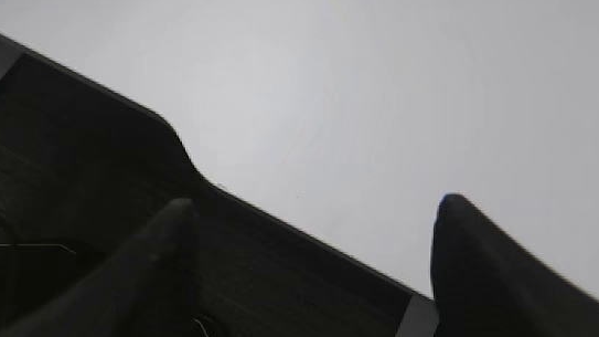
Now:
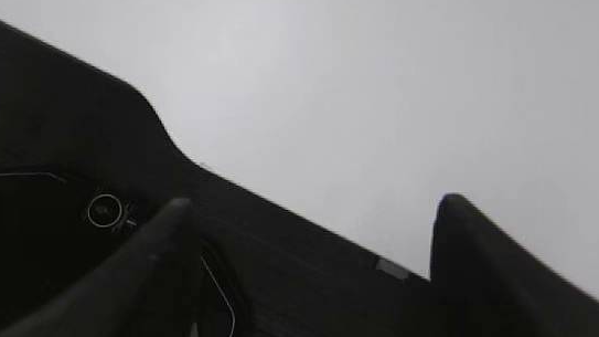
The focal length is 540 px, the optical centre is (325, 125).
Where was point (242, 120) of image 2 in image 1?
[256, 147]
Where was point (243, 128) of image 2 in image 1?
[257, 154]
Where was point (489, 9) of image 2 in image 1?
[481, 57]
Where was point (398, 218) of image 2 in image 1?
[400, 240]
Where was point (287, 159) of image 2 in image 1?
[296, 182]
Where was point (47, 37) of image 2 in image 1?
[89, 72]
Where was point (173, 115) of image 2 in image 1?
[195, 141]
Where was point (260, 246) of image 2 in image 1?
[266, 329]
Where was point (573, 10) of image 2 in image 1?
[557, 60]
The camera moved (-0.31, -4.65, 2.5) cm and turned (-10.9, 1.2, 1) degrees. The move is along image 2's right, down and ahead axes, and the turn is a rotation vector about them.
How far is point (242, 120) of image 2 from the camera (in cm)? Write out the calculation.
In image 1: (256, 147)
Lens distortion: small
Corrected for the turn = (256, 147) rotated by (10.9, -1.2, -1) degrees = (243, 45)
Parallax in y = 45 − 120 = -75 px
Pixels from centre = 45 − 125 = -80 px
Depth = (focal length × move down − pixels from centre × move ahead) / parallax = (540 × (-4.65) − (-80) × 2.5) / (-75) = (-2511 − (-200)) / (-75) = -2311 / (-75) = 30.8 cm
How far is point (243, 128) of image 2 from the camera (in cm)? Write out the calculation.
In image 1: (257, 154)
Lens distortion: small
Corrected for the turn = (257, 154) rotated by (10.9, -1.2, -1) degrees = (244, 52)
Parallax in y = 52 − 128 = -76 px
Pixels from centre = 52 − 125 = -73 px
Depth = (focal length × move down − pixels from centre × move ahead) / parallax = (540 × (-4.65) − (-73) × 2.5) / (-76) = (-2511 − (-182.5)) / (-76) = -2328.5 / (-76) = 30.6 cm
